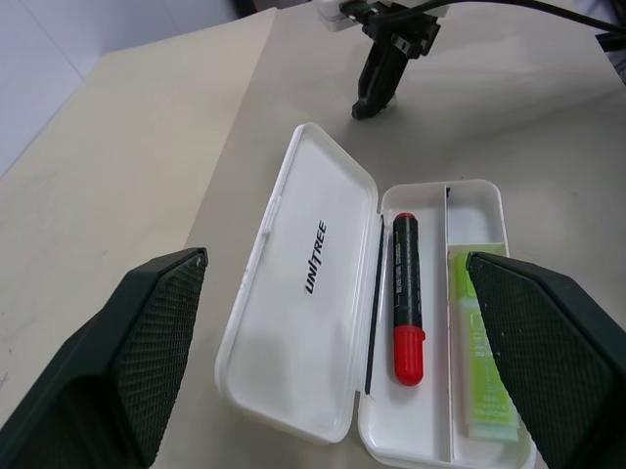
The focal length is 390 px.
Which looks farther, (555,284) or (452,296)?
(452,296)

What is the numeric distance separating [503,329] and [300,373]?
0.429 feet

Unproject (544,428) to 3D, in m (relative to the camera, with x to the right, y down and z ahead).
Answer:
(0.042, 0.035, 0.070)

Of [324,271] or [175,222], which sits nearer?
[324,271]

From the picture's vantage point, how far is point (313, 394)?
0.200m

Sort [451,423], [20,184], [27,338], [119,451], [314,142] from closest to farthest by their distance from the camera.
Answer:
[119,451]
[451,423]
[314,142]
[27,338]
[20,184]

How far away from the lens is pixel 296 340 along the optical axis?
7.75 inches

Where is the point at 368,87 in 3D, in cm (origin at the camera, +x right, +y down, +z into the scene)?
(5.4, -14.5, 37.4)

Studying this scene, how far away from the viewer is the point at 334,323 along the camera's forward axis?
9.01 inches

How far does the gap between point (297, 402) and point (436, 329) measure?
3.87 inches

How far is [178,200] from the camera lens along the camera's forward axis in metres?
0.426

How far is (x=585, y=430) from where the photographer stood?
61mm

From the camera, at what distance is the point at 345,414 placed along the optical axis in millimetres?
214

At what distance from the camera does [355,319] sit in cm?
24.4

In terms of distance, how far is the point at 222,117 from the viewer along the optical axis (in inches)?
20.09

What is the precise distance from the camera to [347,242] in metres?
0.264

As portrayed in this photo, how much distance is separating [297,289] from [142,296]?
0.140 m

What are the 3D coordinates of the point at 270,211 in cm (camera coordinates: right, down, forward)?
(-2.1, -1.2, 19.0)

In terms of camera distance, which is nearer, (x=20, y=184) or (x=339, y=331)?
(x=339, y=331)

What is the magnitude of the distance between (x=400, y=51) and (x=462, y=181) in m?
0.133

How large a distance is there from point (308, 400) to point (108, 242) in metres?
0.319

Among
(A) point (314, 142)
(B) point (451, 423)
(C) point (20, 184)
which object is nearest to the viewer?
(B) point (451, 423)

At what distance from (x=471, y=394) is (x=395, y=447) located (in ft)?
0.163
